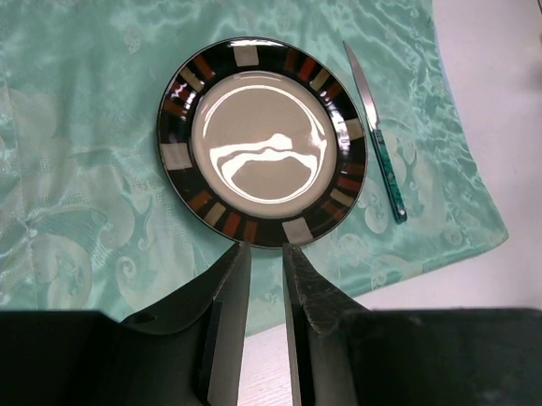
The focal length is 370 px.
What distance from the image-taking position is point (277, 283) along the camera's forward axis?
1.196ft

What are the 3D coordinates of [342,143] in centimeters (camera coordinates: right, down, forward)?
(8.0, -6.7, 40.7)

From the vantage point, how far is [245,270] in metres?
0.135

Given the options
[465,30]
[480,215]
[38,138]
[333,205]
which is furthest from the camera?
[465,30]

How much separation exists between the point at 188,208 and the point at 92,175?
87 millimetres

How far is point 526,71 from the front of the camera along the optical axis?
56.7 cm

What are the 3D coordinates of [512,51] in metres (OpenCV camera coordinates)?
(0.379, -0.237, 0.564)

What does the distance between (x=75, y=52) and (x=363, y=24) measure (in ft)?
1.096

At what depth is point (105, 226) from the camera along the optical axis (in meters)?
0.318

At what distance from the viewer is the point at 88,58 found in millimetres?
344

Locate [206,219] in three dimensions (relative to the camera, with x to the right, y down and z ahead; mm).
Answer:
(-59, 15, 335)

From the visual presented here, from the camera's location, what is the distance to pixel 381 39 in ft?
1.537

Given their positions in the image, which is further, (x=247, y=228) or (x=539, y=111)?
(x=539, y=111)

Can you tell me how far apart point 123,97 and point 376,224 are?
295mm

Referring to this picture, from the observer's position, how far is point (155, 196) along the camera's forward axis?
336mm

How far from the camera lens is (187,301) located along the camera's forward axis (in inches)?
3.35

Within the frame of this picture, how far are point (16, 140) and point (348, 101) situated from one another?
1.065 feet

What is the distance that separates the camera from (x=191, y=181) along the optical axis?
34.2cm

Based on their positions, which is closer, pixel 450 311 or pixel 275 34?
pixel 450 311

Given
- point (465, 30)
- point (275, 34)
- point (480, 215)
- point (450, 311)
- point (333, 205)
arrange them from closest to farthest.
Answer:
point (450, 311) < point (333, 205) < point (275, 34) < point (480, 215) < point (465, 30)

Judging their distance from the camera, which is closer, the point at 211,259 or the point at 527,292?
the point at 211,259

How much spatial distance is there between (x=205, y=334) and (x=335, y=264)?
33.5 cm

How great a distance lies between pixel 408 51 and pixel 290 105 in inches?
7.99
